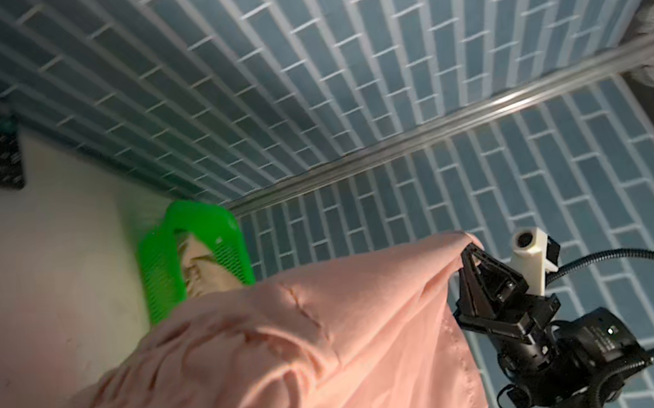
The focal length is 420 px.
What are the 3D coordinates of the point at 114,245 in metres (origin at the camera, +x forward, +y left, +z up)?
(0.659, 0.358, -0.066)

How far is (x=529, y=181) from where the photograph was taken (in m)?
0.863

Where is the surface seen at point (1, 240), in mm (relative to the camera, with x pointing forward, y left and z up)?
(457, 403, -44)

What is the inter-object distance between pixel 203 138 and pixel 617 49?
0.734 meters

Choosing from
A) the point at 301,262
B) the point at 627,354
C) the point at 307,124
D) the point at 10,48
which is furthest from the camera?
the point at 301,262

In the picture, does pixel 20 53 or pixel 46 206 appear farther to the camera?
pixel 46 206

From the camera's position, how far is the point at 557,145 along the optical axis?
86.4 cm

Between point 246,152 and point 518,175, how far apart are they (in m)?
0.511

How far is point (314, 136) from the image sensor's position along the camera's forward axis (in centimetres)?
85.0

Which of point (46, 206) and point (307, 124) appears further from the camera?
point (307, 124)

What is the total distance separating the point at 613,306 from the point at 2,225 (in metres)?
0.914

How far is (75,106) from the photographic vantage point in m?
0.545

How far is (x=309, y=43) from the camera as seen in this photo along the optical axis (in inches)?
23.45

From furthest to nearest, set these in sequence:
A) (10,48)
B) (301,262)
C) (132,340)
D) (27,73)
(301,262), (132,340), (27,73), (10,48)

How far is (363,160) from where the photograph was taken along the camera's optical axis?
95.1 centimetres

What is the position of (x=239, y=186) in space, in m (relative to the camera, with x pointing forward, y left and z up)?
(0.959, 0.211, 0.038)

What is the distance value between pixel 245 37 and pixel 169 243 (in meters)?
0.333

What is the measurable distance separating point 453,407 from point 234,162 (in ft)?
2.239

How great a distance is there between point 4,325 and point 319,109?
1.851 feet

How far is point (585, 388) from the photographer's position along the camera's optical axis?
0.511 meters

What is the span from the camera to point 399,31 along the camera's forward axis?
631 millimetres

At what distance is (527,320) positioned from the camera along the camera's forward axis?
0.498m

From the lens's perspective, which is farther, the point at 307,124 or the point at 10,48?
the point at 307,124
